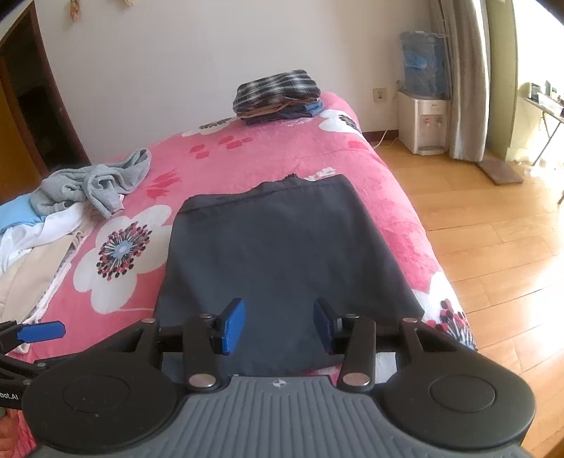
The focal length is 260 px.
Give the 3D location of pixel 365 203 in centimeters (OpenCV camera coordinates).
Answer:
(11.4, -5.2, 33.6)

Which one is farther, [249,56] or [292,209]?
[249,56]

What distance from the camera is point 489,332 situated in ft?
1.869

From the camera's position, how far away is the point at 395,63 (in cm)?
115.5

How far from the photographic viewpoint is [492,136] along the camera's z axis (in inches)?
43.14

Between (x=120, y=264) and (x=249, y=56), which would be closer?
(x=120, y=264)

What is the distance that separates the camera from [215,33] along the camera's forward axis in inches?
42.87

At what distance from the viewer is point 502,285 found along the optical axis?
65.4 centimetres

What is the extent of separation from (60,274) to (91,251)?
0.283 ft

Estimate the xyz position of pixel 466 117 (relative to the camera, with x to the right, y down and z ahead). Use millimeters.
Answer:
(983, -658, 1009)

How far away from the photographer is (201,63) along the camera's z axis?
1213 millimetres

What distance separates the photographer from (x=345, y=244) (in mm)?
266

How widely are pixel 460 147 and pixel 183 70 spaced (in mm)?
1641

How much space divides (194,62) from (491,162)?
181.4cm

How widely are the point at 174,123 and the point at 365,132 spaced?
47.62 inches

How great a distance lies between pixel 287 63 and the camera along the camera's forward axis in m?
1.229

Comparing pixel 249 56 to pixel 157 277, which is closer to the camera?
pixel 157 277

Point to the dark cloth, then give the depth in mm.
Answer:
(282, 254), 274 mm
